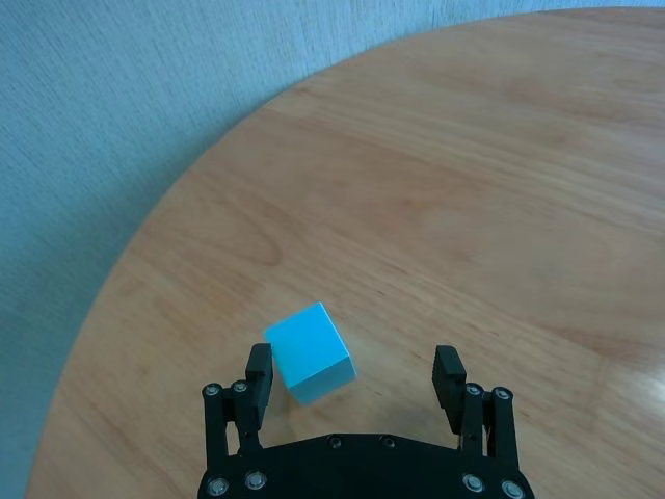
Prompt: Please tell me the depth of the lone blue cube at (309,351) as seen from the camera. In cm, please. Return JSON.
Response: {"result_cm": 18}

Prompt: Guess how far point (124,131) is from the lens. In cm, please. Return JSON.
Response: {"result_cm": 30}

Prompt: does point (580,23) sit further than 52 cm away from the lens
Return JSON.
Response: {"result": false}

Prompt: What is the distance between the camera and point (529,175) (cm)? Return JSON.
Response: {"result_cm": 25}

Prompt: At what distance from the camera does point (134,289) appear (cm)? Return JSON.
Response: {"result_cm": 25}

